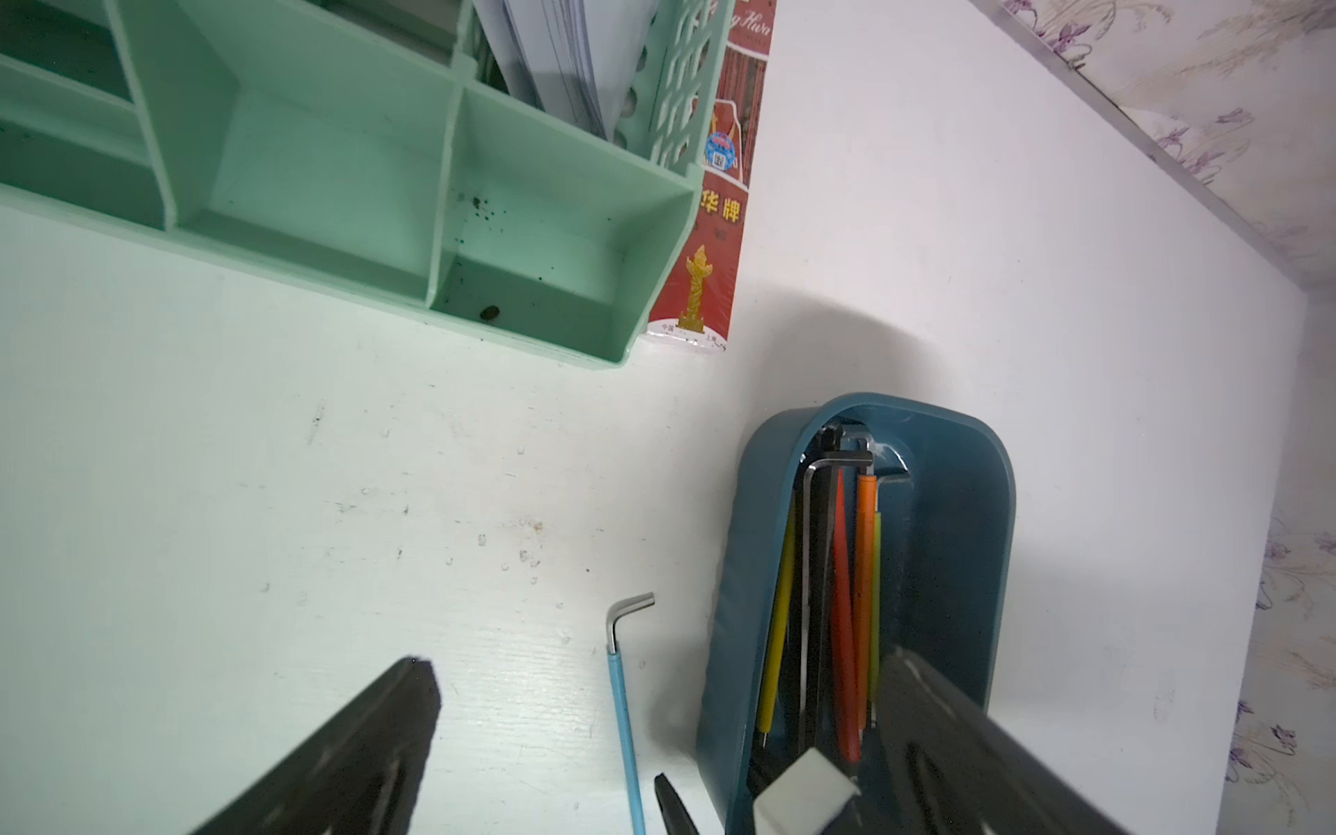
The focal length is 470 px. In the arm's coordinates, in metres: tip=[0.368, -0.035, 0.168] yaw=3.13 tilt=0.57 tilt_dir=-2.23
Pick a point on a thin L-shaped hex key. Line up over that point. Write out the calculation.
Thin L-shaped hex key: at (621, 694)
Going straight down, the gripper lands at: (549, 508)
Error right in the image ≈ 0.039 m
Error up in the image ≈ -0.100 m
Image right, in the arm's axes = (cos(yaw), sin(yaw)) = (cos(3.13), sin(3.13)) = (-1.000, 0.012)
Image up, in the arm's axes = (-sin(yaw), cos(yaw)) = (-0.012, -1.000)
Move = error right × image right + error up × image up = 0.039 × (-1.000, 0.012) + (-0.100) × (-0.012, -1.000) = (-0.038, 0.100) m
Target = tip + move = (0.368, -0.035) + (-0.038, 0.100) = (0.330, 0.065) m
Length of the move = √((-0.038)² + 0.100²) = 0.107 m
Lined up to begin with (within 0.02 m)? 0.107 ≥ 0.02, so no
